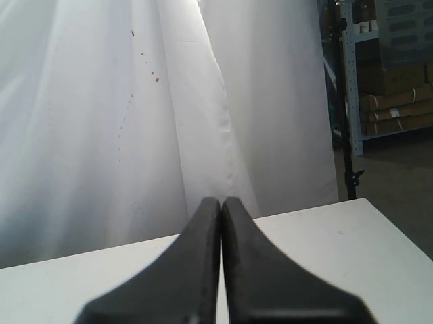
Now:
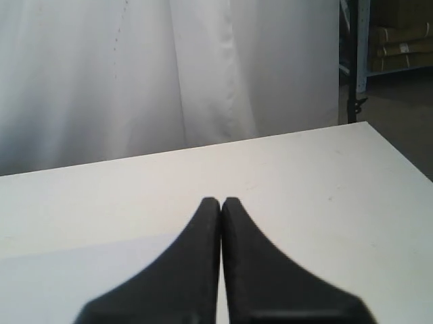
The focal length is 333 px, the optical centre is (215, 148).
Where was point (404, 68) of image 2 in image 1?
[397, 131]
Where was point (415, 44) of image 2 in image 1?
[405, 109]
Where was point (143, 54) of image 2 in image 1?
[146, 141]
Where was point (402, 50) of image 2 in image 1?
[393, 115]
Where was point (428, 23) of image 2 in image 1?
[414, 89]
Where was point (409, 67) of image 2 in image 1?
[402, 129]
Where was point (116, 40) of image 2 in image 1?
[121, 129]
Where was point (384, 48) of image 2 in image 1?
[375, 114]
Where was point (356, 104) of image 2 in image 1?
[353, 177]
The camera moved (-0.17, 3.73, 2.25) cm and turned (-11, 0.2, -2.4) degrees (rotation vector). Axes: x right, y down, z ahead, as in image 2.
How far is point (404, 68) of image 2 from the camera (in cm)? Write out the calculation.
Same point in image 1: (397, 131)
Lens distortion: small
Without the rotation = (397, 131) rotated by (11, -0.2, 2.4) degrees = (402, 74)
Shift in y = 74 - 68 = 6 px, too small to triangulate
Depth by eye ≈ 273.5 cm
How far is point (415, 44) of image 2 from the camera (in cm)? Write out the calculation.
Same point in image 1: (405, 109)
Lens distortion: small
Without the rotation = (405, 109) rotated by (11, -0.2, 2.4) degrees = (414, 50)
Shift in y = 50 - 44 = 6 px, too small to triangulate
Depth by eye ≈ 263.5 cm
